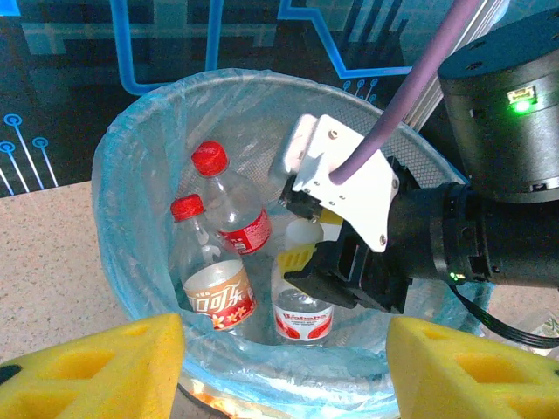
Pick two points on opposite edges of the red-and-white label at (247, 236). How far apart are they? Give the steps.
True size ≈ 4.8 cm
Opposite edges: (233, 244), (270, 224)
Size in the image = sqrt((270 - 233)^2 + (244 - 224)^2) = 42 px
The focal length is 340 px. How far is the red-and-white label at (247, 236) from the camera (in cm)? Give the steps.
Distance from the camera = focal length * true size / size in the image = 340 * 4.8 / 42 = 38.9 cm
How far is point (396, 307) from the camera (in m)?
0.22
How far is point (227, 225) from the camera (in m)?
0.36
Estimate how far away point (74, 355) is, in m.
0.07
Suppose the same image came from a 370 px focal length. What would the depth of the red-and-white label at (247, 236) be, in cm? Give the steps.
Distance from the camera = focal length * true size / size in the image = 370 * 4.8 / 42 = 42.3 cm
